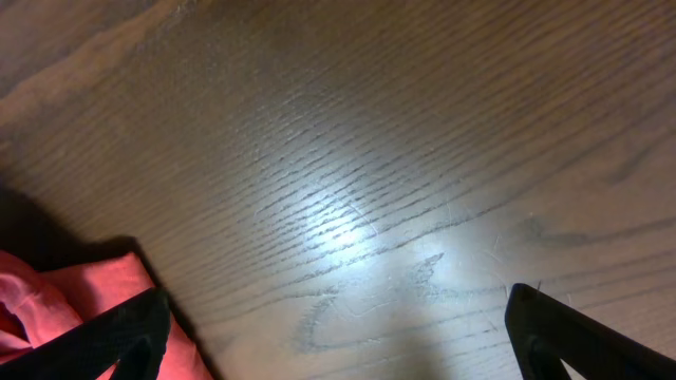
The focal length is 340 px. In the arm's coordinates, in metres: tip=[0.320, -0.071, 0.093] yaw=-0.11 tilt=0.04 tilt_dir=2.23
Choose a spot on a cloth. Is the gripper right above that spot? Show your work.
Cloth: at (50, 300)
Going straight down, the gripper lands at: (341, 177)
Offset right in the picture ≈ -0.169 m
Offset up in the picture ≈ -0.068 m
Picture right, in the arm's axes = (cos(yaw), sin(yaw)) = (cos(-0.11), sin(-0.11)) = (0.994, -0.110)
Picture up, in the arm's axes = (-sin(yaw), cos(yaw)) = (0.110, 0.994)
Move = offset right × picture right + offset up × picture up = -0.169 × (0.994, -0.110) + (-0.068) × (0.110, 0.994) = (-0.175, -0.049) m
Goal = tip + move = (0.320, -0.071) + (-0.175, -0.049) = (0.145, -0.120) m
Distance to move = √((-0.175)² + (-0.049)²) = 0.182 m
Lined up (within 0.02 m)? 0.182 ≥ 0.02, so no
